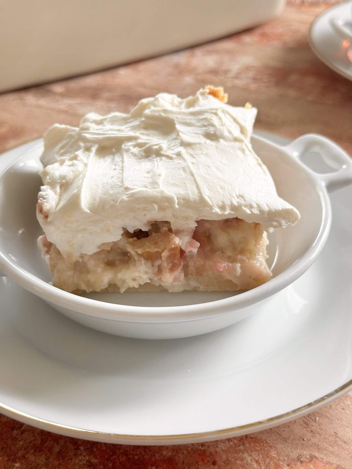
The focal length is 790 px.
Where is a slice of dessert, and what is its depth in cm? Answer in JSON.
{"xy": [159, 199], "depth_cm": 23.9}
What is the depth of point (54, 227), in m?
0.242
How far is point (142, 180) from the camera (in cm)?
24.6
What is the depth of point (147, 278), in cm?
25.1
